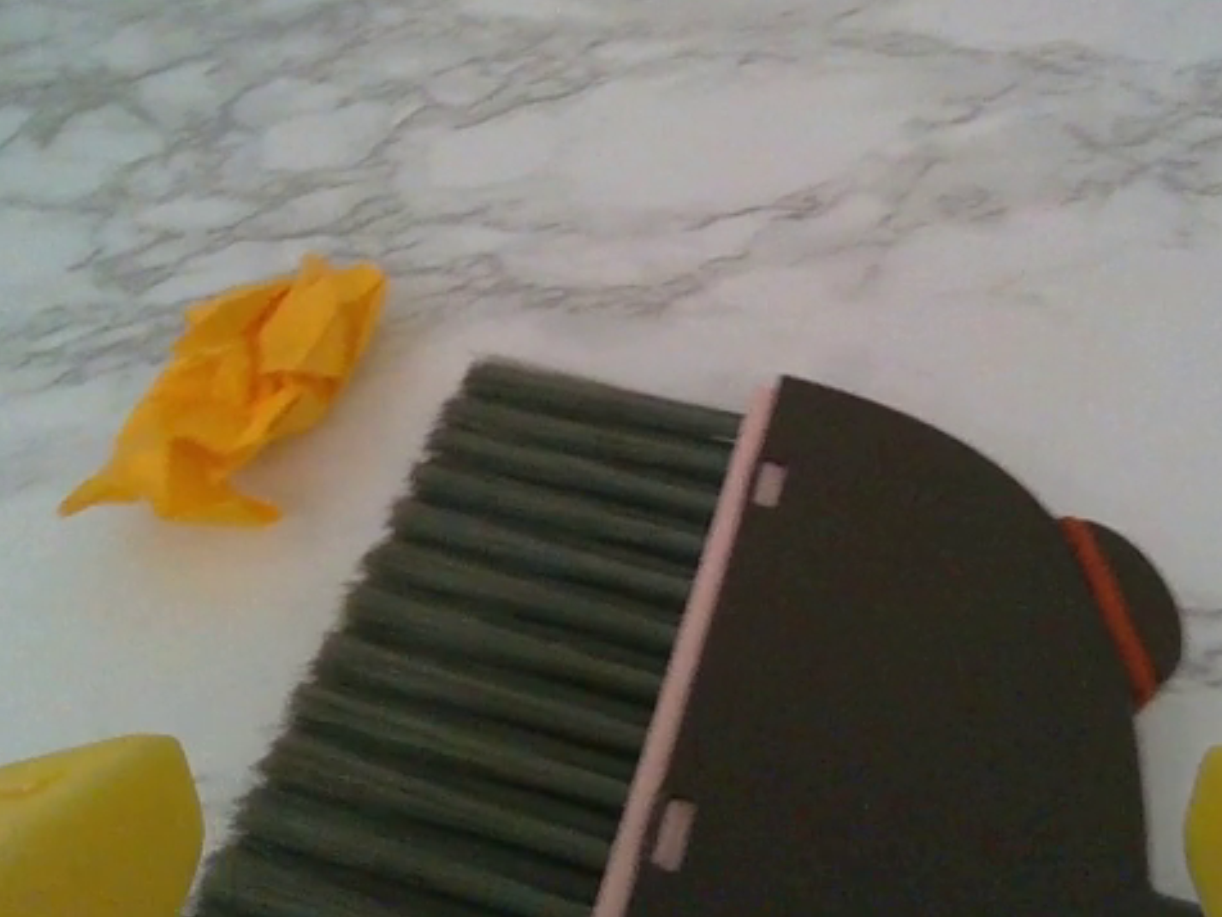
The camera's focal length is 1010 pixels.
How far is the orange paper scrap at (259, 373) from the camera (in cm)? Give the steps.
Real size ≈ 5.5 cm
Edges: (164, 518), (331, 265)
Apparent size = √((331 − 164)² + (518 − 265)²) = 303 px
Depth = focal length × real size ÷ apparent size = 1010 × 5.5 ÷ 303 = 18.3 cm
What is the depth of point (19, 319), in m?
0.206
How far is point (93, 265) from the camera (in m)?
0.216
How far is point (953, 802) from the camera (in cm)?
13.0
